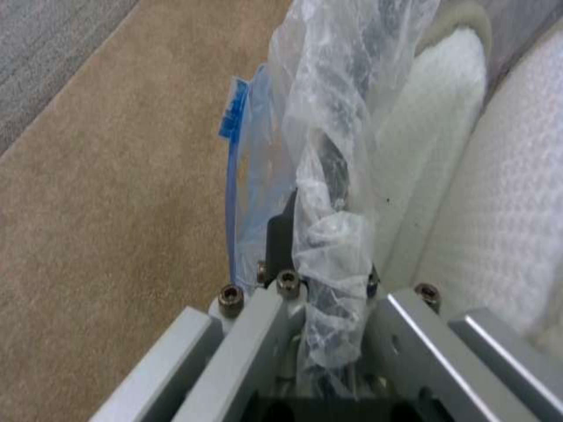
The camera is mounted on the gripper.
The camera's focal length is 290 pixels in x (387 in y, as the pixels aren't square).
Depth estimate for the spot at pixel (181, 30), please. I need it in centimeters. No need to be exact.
62 cm

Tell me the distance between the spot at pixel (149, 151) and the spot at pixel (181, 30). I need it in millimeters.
268 mm

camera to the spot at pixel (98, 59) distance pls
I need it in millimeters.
550 mm

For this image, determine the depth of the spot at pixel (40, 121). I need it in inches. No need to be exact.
18 in

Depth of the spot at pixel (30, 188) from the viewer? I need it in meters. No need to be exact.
0.41 m

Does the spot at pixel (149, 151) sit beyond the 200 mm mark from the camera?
yes

